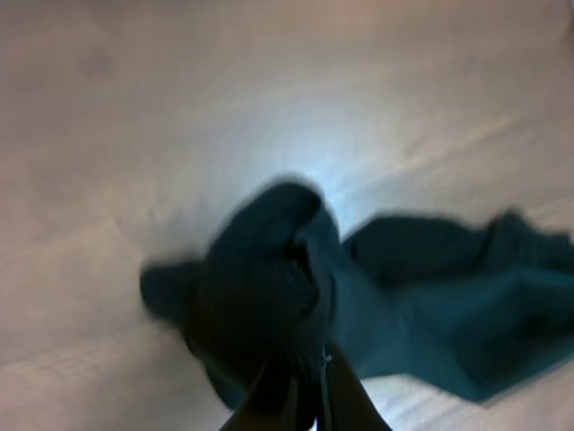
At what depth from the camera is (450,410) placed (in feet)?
1.46

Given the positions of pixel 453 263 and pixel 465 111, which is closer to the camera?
pixel 453 263

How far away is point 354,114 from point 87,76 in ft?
1.05

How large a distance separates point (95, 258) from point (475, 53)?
54.3 cm

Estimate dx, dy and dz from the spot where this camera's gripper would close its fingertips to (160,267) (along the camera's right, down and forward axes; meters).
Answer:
(-0.145, 0.024, 0.347)

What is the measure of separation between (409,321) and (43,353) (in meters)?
0.40

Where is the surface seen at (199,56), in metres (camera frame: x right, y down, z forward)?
(-0.106, -0.193, 0.480)

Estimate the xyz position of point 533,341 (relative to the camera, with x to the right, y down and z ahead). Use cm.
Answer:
(29.0, 14.8, 43.3)

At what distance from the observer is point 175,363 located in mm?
431

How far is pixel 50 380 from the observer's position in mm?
419

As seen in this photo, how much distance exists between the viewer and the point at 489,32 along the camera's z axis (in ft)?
1.69

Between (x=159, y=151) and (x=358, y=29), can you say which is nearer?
(x=159, y=151)

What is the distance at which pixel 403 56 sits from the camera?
502mm

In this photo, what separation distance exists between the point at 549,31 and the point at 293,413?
26.12 inches

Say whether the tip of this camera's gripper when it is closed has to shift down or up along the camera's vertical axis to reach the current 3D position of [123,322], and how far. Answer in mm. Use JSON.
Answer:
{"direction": "down", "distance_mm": 82}

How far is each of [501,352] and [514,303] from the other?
61mm

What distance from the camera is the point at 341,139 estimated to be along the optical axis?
18.88 inches

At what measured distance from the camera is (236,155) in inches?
18.39

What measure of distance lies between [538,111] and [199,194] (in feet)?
1.52

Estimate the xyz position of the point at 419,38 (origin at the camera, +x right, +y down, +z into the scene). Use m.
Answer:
(0.177, -0.236, 0.507)

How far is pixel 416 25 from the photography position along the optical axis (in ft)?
1.67

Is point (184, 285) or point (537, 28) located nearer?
point (184, 285)

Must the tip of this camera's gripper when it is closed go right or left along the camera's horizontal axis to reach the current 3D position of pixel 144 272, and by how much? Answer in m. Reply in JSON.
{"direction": "left", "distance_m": 0.163}

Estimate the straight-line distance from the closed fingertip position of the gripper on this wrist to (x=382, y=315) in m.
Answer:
0.35

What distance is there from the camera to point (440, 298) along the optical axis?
43.0 cm
